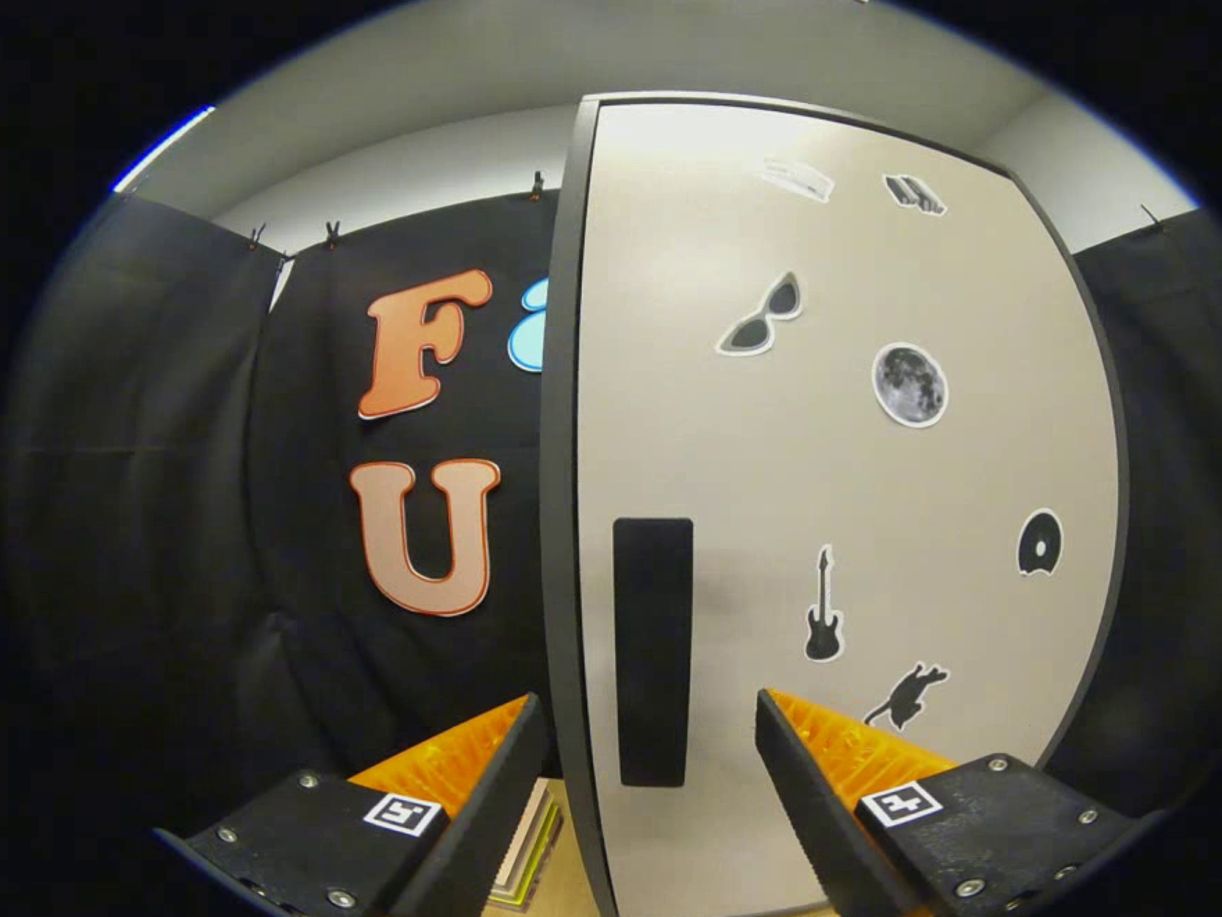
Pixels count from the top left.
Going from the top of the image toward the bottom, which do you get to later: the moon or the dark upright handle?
The dark upright handle.
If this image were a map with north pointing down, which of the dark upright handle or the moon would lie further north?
The dark upright handle.
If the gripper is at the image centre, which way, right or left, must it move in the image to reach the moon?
Right.
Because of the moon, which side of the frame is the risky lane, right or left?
Right.
